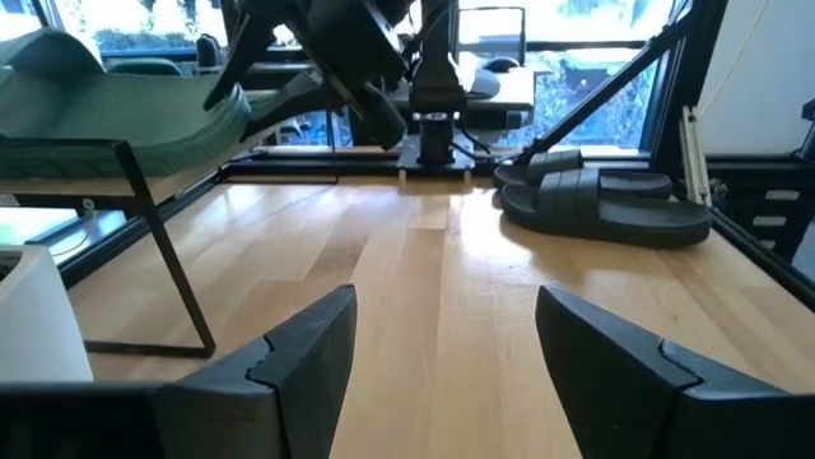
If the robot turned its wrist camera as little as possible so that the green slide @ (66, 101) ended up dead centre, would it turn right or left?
left

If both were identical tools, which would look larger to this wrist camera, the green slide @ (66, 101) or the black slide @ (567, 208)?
the green slide

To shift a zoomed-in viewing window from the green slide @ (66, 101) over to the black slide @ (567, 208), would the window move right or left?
right

